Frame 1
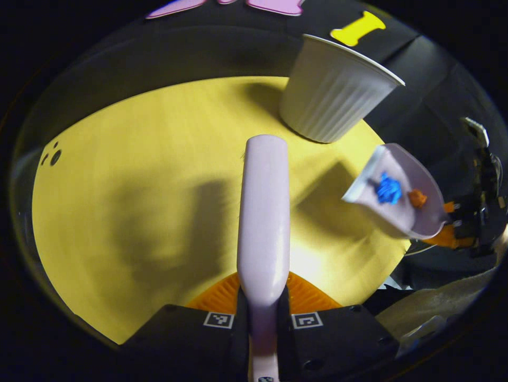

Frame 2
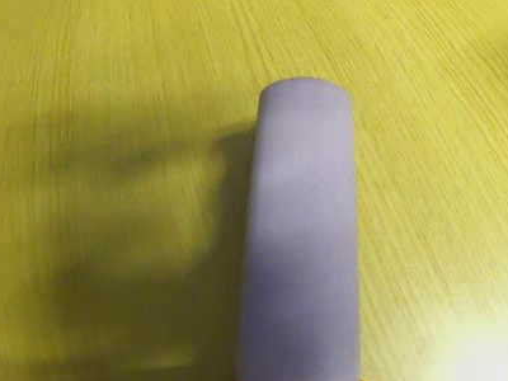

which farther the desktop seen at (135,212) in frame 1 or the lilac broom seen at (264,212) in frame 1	desktop
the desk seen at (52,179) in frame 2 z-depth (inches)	8.5
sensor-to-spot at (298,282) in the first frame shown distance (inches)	4.1
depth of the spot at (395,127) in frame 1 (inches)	17.3
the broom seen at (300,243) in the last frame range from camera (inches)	4.3
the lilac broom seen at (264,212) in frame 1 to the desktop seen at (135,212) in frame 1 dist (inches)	8.5
